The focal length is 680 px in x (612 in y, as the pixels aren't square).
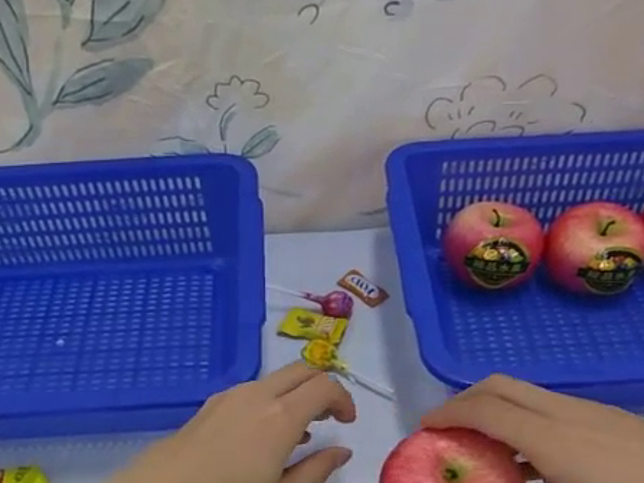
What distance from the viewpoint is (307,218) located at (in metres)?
0.659

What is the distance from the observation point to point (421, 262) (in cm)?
46.6

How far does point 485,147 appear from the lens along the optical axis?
1.942 feet

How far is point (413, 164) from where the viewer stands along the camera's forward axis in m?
0.557

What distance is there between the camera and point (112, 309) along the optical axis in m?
0.575

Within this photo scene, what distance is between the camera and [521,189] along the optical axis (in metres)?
0.605

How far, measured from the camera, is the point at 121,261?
62.0 centimetres

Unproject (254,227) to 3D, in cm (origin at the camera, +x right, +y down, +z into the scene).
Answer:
(-5.0, -1.1, 50.1)

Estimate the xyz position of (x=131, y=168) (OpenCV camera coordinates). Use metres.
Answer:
(-0.161, -0.067, 0.586)

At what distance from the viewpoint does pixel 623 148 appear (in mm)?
607

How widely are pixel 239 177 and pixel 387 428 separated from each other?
0.245 meters

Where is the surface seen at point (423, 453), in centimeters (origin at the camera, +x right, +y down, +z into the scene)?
(5.5, 12.6, 35.0)

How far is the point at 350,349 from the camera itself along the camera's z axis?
53.8 cm
